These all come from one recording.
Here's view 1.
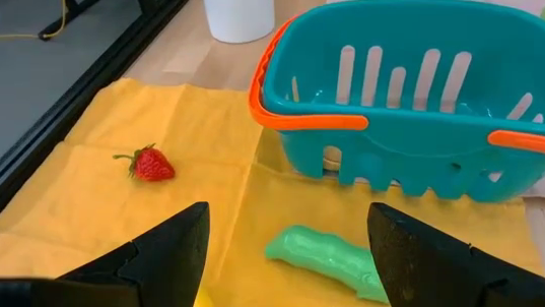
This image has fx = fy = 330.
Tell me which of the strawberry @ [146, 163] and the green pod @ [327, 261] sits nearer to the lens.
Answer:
the green pod
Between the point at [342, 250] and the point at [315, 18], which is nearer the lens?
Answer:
the point at [342, 250]
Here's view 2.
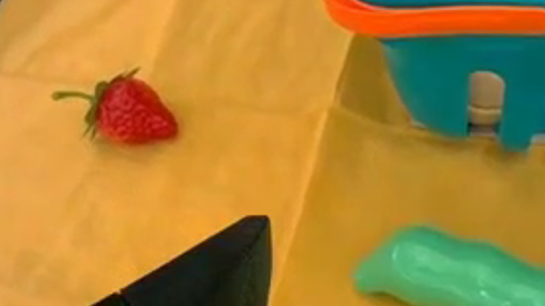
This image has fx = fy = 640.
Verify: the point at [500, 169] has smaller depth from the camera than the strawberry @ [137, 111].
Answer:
yes
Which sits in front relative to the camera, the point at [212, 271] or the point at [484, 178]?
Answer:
the point at [212, 271]
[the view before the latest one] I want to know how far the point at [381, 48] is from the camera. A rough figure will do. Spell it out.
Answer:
three hundred twenty-three millimetres
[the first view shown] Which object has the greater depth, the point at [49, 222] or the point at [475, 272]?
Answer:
the point at [49, 222]
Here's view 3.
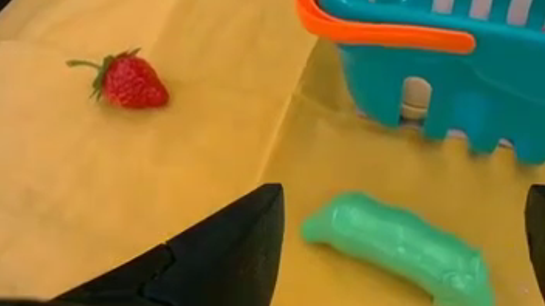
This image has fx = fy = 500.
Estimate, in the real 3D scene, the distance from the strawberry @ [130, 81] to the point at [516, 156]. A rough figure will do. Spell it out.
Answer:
two hundred eleven millimetres
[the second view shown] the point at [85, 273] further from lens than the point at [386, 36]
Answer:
yes
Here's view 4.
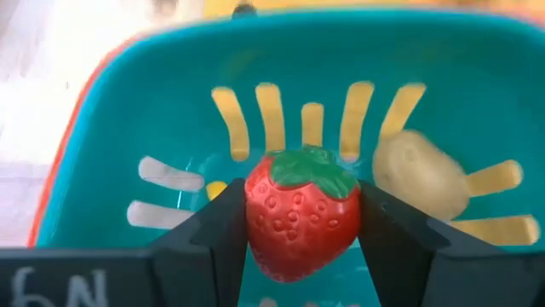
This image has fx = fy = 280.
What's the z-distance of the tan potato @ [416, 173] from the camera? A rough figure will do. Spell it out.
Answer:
one hundred fifty-eight millimetres
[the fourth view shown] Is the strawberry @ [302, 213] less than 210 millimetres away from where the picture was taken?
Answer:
yes
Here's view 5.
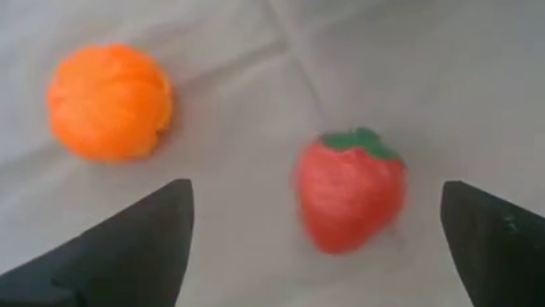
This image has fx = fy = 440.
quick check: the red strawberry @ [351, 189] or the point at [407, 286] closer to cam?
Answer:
the red strawberry @ [351, 189]
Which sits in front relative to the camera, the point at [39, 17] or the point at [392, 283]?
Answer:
the point at [392, 283]
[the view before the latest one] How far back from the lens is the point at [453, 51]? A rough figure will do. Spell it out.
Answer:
one hundred thirty-three millimetres
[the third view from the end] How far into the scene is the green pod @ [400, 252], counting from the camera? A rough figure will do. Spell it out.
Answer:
two hundred eleven millimetres
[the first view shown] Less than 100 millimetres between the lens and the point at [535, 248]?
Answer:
no
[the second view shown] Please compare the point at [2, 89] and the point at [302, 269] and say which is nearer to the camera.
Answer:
the point at [302, 269]
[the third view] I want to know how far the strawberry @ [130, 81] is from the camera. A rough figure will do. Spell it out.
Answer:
two hundred eighty-eight millimetres
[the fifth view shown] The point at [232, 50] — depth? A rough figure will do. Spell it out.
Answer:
two hundred ten millimetres
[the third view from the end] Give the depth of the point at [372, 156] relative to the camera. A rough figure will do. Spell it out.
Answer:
two hundred sixty-three millimetres
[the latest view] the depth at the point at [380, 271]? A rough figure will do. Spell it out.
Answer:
one hundred ninety millimetres
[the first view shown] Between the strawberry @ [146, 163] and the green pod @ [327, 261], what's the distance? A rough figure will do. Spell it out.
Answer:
one hundred seventy-three millimetres
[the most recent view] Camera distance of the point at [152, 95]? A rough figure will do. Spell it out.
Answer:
one hundred eighty-five millimetres
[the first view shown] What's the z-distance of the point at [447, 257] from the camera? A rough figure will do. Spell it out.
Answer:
seventy millimetres
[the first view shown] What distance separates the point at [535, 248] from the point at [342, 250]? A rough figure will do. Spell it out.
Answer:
one hundred thirty-eight millimetres
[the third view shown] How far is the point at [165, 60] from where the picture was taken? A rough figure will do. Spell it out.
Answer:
three hundred twenty-two millimetres
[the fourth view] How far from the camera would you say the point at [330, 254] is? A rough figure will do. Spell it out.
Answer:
ninety millimetres
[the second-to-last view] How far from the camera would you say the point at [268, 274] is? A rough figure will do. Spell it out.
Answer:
ninety-nine millimetres
